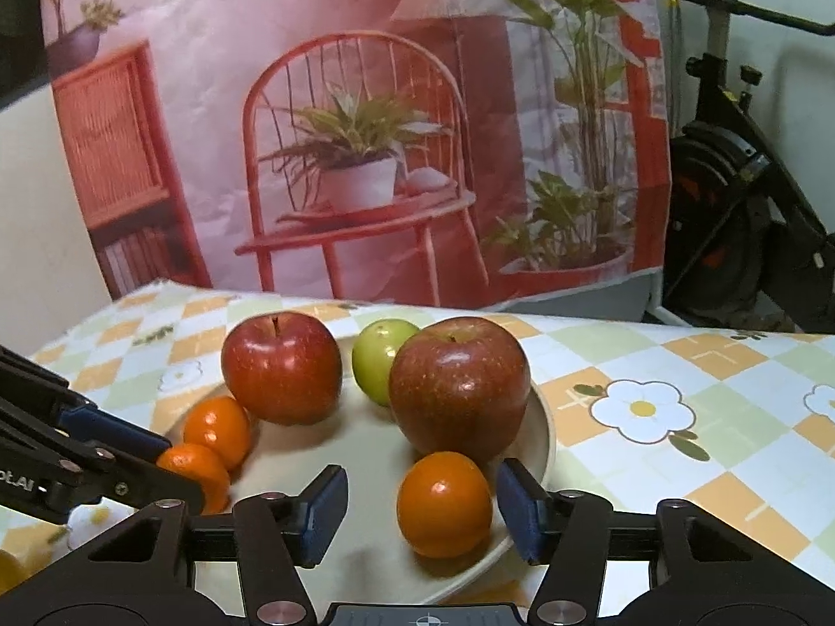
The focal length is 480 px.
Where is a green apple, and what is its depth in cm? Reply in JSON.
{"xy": [375, 349], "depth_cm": 24.0}
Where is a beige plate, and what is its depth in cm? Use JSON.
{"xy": [368, 565], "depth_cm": 17.0}
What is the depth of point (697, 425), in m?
0.209
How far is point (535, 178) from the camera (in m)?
0.897
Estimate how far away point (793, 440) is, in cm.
18.3
